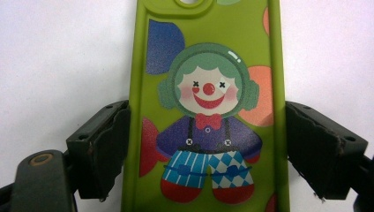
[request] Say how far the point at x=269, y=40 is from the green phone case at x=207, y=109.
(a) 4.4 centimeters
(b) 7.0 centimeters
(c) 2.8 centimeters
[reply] (a) 4.4 centimeters
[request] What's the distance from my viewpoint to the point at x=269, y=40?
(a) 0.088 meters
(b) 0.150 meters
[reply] (a) 0.088 meters
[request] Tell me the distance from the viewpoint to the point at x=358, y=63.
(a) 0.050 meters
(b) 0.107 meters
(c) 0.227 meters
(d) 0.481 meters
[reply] (b) 0.107 meters
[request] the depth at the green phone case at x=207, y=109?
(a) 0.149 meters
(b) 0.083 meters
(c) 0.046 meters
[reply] (b) 0.083 meters
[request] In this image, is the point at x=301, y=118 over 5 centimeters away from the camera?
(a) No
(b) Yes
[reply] (b) Yes
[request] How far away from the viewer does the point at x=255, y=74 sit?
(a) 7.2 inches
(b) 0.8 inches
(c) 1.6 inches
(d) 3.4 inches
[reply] (d) 3.4 inches
